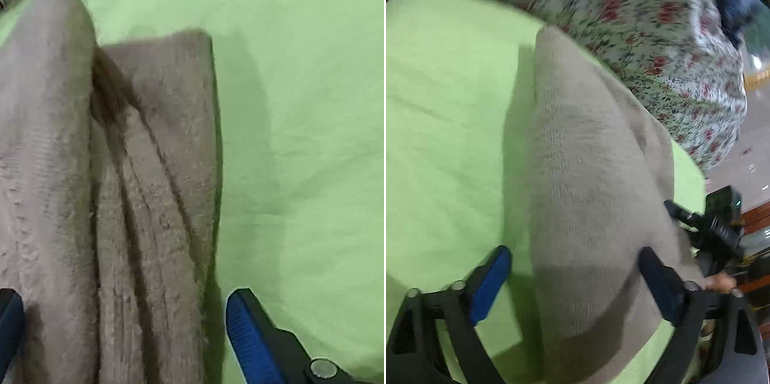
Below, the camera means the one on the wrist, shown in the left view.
- how far away is the garment located at (x=79, y=260) from the camera in this shot
No need to be exact. Answer in a sentence.
- Judging by eye, the garment located at (x=79, y=260) is 0.10 m from the camera.
- please estimate depth for the surface at (x=160, y=272)
No need to be exact. Answer in a sentence.
- The range from the camera to the surface at (x=160, y=272) is 0.11 m.
- camera to the surface at (x=84, y=366) longer than camera to the surface at (x=110, y=145)?
- No
- I'm checking: the surface at (x=114, y=290) further than 0.074 m from the camera?
- Yes
- Say whether the surface at (x=282, y=209) is located less than 0.16 m from the camera that shot this.
- Yes
- Not the pixel distance, the real one: how far is the surface at (x=357, y=90) from the garment located at (x=79, y=260)? No need to be exact. Answer in a sentence.
- The distance separating the surface at (x=357, y=90) and the garment located at (x=79, y=260) is roughly 0.10 m.
- Is it more than 0.06 m from the camera to the surface at (x=357, y=90)?
- Yes
